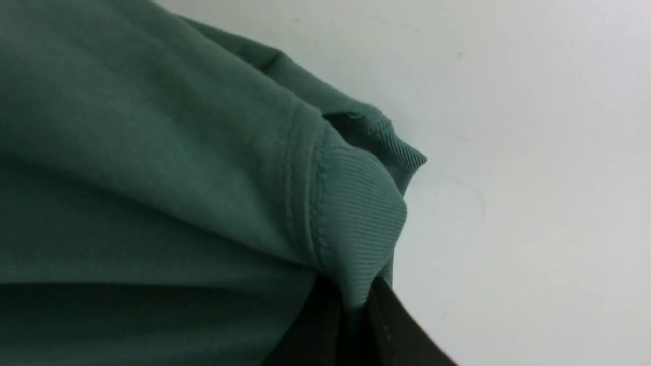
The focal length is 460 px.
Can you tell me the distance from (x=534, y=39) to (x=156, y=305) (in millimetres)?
151

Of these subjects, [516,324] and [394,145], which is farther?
[516,324]

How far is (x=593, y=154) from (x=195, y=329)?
0.153 meters

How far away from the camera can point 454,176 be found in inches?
6.87

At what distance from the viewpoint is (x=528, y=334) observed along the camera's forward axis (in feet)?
0.676

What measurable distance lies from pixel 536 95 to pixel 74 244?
6.33 inches

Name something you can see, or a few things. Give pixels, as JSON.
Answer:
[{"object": "ribbed band", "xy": [356, 219]}]

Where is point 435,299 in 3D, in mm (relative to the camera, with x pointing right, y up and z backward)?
(43, -46, -197)

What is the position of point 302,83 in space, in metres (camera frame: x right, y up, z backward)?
(-0.010, 0.034, -0.146)

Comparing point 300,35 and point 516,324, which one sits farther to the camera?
point 516,324

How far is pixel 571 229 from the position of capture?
18.5cm

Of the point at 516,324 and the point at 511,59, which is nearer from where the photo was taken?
the point at 511,59

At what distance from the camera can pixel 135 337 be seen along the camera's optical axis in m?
0.149

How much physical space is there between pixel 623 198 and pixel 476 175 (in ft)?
0.195

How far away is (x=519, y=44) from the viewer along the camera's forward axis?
15.5 cm

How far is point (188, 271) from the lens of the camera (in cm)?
14.0

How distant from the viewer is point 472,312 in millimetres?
201

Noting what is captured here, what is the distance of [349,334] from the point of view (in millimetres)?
100
